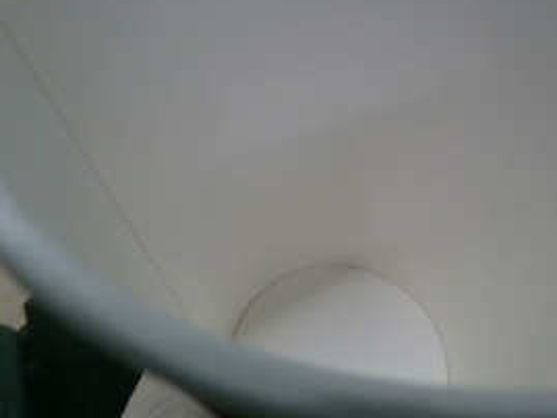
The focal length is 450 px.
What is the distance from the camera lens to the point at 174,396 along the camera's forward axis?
13.0cm

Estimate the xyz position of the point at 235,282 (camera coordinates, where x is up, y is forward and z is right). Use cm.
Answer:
(-2.0, 12.4, -1.2)

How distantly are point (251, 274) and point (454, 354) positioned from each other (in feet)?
0.192

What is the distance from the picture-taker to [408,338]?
4.88 inches

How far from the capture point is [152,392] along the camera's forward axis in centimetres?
13.1

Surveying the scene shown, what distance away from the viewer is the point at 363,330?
0.126 metres

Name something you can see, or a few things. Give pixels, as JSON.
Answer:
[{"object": "cup", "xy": [365, 191]}]

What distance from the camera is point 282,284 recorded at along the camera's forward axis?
0.140 m

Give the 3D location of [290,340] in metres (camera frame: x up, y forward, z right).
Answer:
(-0.036, 0.123, 0.004)

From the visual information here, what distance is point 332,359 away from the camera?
0.117 metres

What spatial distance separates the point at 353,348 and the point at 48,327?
7.9 centimetres

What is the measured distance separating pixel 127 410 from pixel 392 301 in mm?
82

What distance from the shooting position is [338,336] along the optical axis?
124mm

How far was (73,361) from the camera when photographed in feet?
0.221
